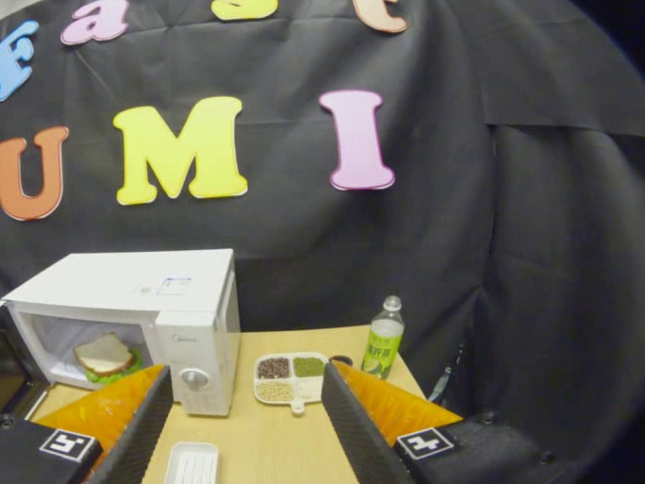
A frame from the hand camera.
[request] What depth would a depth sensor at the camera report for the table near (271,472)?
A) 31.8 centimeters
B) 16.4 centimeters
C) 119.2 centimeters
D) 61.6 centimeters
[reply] A
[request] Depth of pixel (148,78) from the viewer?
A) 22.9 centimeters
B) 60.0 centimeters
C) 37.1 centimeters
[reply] B
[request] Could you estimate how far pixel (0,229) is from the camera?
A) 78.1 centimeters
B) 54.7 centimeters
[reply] B
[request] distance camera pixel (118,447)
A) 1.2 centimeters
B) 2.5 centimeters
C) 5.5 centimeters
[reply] C
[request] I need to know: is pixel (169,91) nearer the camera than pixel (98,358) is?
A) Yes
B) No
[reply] B
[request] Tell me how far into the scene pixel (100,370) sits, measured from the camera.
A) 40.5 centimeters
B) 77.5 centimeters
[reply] A
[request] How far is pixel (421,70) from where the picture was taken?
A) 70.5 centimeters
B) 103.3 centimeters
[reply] A
